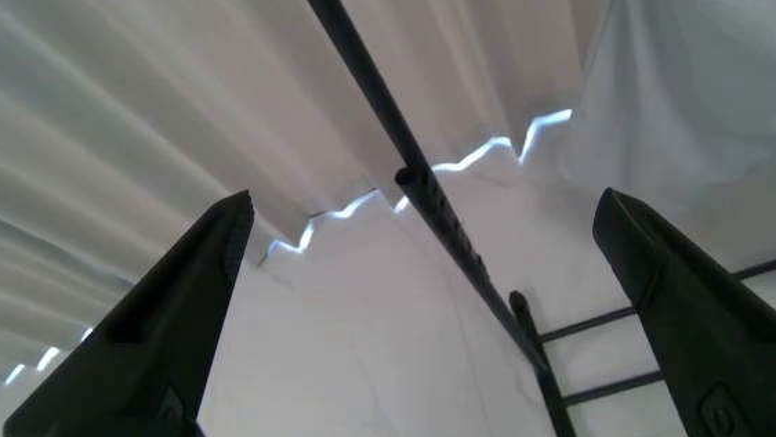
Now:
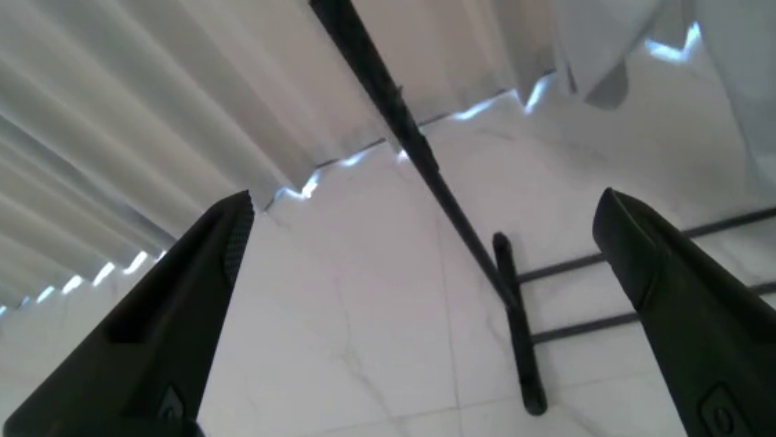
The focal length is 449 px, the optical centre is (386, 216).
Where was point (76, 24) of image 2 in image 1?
[53, 108]
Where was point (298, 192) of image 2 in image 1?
[294, 246]
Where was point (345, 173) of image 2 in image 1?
[341, 224]
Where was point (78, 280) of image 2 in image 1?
[54, 352]
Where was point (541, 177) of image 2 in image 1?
[546, 229]
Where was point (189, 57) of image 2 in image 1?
[178, 130]
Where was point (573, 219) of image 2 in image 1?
[584, 273]
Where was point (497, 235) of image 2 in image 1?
[514, 294]
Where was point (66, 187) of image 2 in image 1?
[42, 266]
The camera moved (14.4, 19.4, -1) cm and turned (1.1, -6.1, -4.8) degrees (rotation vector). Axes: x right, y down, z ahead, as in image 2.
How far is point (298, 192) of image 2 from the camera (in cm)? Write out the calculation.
In image 1: (294, 246)
Lens distortion: small
With the camera's turn undone = (294, 246) rotated by (-1.1, 6.1, 4.8) degrees = (340, 248)
Parallax in y = 248 - 192 = 56 px
Pixels from centre = 248 - 216 = 32 px
Depth = (focal length * move down - pixels from centre * move ahead) / parallax = (449 * 19.4 - 32 * (-1)) / 56 = (8710.6 - (-32)) / 56 = 8742.6 / 56 = 156.1 cm
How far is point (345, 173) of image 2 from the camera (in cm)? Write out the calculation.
In image 1: (341, 224)
Lens distortion: small
With the camera's turn undone = (341, 224) rotated by (-1.1, 6.1, 4.8) degrees = (388, 231)
Parallax in y = 231 - 173 = 58 px
Pixels from centre = 231 - 216 = 15 px
Depth = (focal length * move down - pixels from centre * move ahead) / parallax = (449 * 19.4 - 15 * (-1)) / 58 = (8710.6 - (-15)) / 58 = 8725.6 / 58 = 150.4 cm
